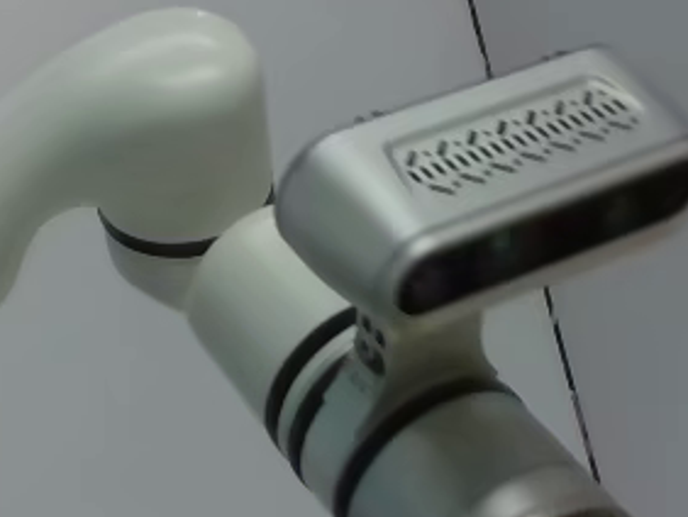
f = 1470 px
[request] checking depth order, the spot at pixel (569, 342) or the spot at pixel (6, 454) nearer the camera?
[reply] spot at pixel (6, 454)
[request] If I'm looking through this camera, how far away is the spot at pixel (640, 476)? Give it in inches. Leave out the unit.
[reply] 37.6
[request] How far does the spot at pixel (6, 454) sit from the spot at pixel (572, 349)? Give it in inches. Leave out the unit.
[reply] 15.0
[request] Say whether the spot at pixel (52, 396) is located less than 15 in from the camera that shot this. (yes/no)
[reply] No.
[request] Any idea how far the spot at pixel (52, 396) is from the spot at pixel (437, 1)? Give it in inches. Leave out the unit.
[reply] 15.0
